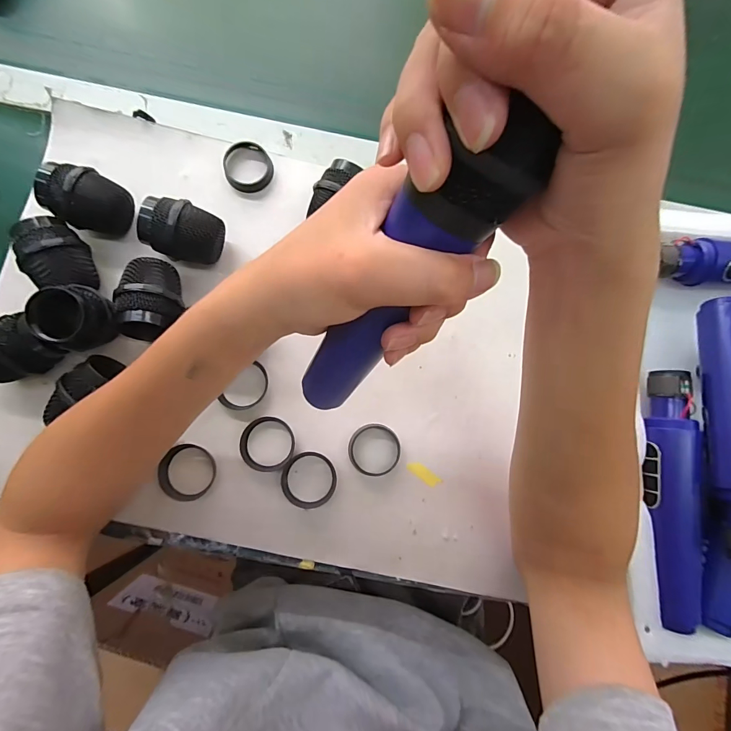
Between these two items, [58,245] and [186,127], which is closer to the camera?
[58,245]

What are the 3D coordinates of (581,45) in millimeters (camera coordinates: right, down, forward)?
(52, -77, 92)

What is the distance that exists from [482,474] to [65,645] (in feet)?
0.97

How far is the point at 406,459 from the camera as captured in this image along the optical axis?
0.33 meters

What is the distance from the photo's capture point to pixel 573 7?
8.9 centimetres

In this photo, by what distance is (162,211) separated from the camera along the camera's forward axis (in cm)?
29.5

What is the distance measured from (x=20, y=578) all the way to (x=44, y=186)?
0.902 feet

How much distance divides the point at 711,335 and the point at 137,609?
87.3 cm

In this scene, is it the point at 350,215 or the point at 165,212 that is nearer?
the point at 350,215

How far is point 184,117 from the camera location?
359 mm

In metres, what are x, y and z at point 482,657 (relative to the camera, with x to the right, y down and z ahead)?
(0.125, 0.313, 0.409)

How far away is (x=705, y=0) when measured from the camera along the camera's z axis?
72.6cm

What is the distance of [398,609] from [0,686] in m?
0.32

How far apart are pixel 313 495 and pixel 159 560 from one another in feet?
2.47

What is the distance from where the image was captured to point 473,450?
33.0 centimetres

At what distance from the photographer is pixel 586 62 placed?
9.4 cm

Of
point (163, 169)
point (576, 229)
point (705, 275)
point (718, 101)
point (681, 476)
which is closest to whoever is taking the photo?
point (576, 229)

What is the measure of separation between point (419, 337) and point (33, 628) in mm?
247

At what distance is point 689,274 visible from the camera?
324 mm

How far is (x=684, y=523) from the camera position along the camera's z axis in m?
0.28

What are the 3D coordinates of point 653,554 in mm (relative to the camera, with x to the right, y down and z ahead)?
(215, 140, 284)

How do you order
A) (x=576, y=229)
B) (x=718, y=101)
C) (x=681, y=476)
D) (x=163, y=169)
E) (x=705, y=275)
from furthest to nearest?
(x=718, y=101) → (x=163, y=169) → (x=705, y=275) → (x=681, y=476) → (x=576, y=229)

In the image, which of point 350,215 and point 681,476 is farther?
point 681,476
